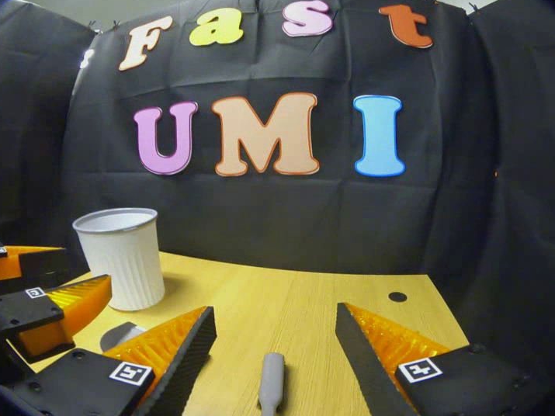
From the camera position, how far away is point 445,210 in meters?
0.58

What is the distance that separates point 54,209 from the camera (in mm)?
818

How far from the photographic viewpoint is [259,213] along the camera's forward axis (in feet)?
2.23

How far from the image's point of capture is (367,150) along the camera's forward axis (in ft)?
1.93

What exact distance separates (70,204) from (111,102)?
0.51 metres

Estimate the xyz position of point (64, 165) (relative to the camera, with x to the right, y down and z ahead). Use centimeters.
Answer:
(-87.3, -22.0, 76.9)

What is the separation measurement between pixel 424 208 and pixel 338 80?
1.412 feet

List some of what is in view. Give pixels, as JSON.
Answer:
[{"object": "desk", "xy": [282, 300]}, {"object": "bin", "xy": [124, 258]}, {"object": "small grey broom", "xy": [269, 397]}, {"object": "dustpan", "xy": [120, 335]}]

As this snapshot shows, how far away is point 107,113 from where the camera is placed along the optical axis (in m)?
0.68

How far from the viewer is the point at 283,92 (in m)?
0.59

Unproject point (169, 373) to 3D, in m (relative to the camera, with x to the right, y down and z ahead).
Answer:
(-0.040, 0.070, 0.070)

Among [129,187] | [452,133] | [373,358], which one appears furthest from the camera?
[129,187]

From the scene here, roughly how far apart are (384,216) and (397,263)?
0.536 feet

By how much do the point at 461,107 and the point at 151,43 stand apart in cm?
95.7

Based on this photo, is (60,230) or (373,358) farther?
(60,230)

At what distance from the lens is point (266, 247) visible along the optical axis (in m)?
0.70

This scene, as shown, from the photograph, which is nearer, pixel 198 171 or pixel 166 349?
pixel 166 349

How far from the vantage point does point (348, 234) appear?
653 mm
